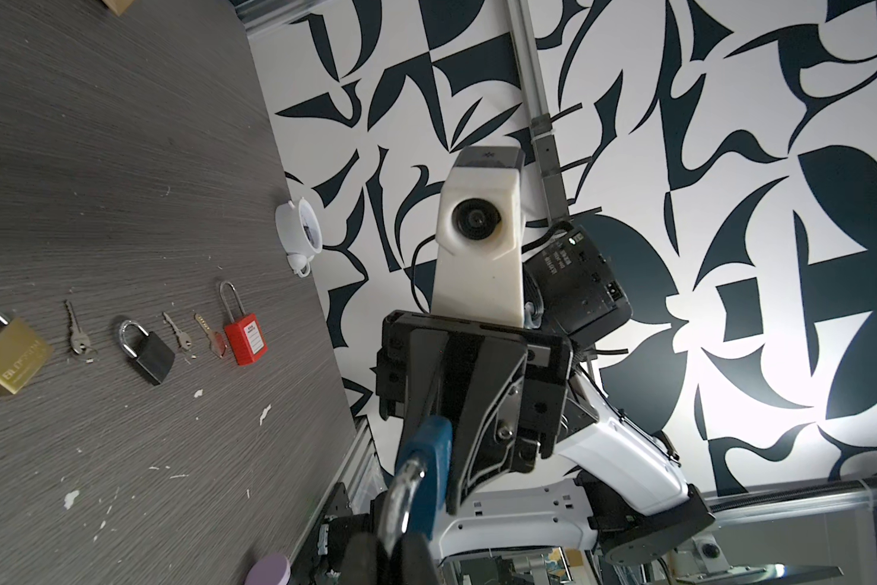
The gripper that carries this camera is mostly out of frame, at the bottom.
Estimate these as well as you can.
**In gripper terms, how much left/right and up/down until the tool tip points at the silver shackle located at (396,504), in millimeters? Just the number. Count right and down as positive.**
(4, -11)

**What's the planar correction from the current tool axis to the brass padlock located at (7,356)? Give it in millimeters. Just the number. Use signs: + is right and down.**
(-209, 23)

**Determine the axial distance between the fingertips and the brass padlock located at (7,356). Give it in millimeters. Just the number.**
135

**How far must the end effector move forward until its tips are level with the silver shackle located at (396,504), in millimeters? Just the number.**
6

